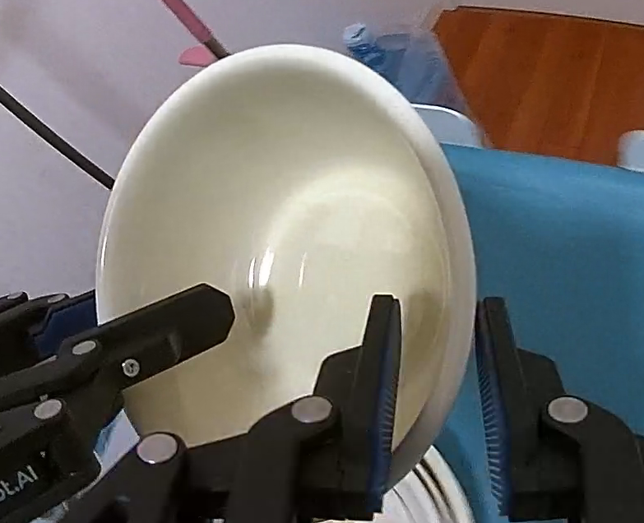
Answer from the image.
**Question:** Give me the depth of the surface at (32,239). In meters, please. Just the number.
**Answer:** 0.738

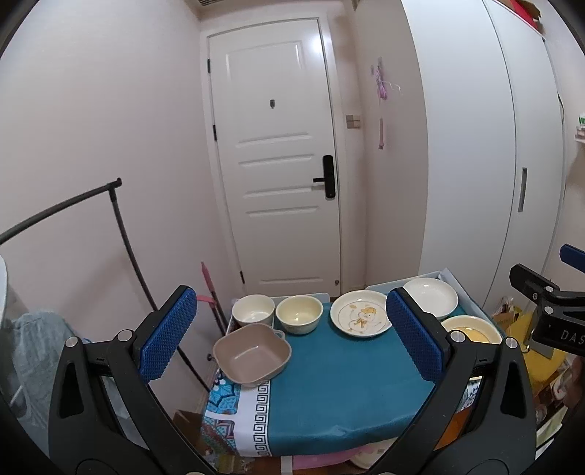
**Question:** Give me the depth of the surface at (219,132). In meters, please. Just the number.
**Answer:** 1.185

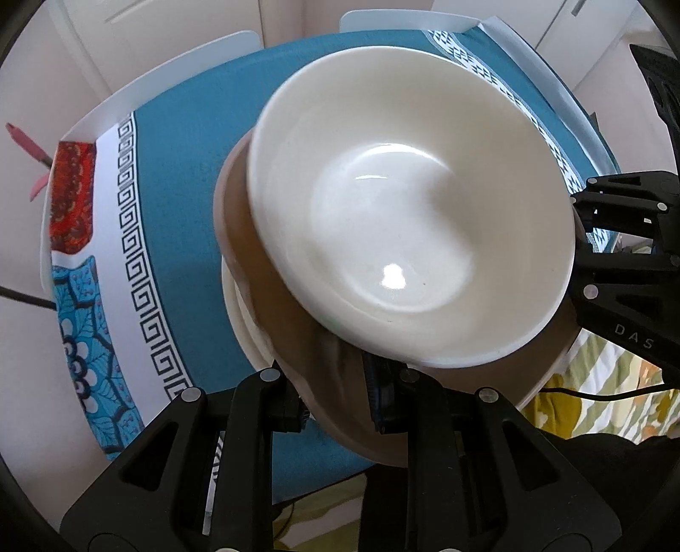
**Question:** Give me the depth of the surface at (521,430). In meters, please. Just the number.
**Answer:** 0.050

